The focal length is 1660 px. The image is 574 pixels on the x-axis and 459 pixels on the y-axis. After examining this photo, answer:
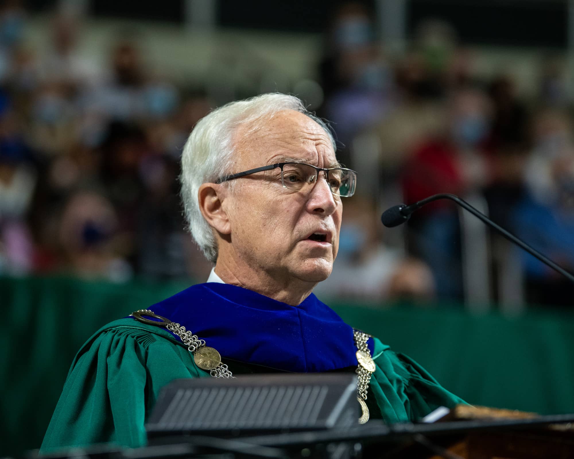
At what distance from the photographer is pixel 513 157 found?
1639 centimetres

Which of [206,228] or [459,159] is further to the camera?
[459,159]

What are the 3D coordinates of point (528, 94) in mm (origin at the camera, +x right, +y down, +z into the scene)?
(3050, -1703, 20984)

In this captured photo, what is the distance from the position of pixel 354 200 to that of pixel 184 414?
10.1m

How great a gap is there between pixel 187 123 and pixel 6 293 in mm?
4206

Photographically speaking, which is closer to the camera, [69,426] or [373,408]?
[69,426]

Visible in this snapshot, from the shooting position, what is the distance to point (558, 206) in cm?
1533

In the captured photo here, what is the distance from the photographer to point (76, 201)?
12695mm

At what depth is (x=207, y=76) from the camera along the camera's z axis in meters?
18.3

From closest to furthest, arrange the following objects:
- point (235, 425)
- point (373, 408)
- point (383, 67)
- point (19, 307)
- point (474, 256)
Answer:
point (235, 425)
point (373, 408)
point (19, 307)
point (474, 256)
point (383, 67)

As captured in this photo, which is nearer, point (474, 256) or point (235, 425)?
point (235, 425)

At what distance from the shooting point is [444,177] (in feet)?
48.9

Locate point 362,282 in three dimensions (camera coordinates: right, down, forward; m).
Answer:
(0.61, 0.42, 13.39)

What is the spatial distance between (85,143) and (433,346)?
12.2ft

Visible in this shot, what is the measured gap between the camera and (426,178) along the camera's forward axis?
579 inches

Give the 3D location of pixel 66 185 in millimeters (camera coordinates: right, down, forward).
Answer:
(-1734, -346, 13078)

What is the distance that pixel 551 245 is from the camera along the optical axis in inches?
580

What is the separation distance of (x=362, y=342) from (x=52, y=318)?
506cm

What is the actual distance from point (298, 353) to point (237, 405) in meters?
2.09

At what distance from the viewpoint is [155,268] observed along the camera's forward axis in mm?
12969

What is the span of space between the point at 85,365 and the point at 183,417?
1721 millimetres

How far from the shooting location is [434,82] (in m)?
17.4

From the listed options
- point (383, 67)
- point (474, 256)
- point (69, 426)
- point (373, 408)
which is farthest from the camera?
point (383, 67)
